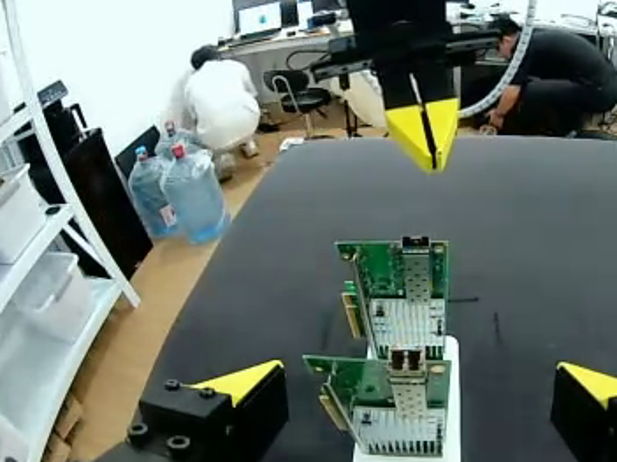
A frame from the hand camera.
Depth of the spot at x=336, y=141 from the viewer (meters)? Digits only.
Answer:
0.677
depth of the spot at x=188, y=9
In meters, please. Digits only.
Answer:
2.393
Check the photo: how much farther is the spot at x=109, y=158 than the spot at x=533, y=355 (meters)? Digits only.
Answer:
1.368
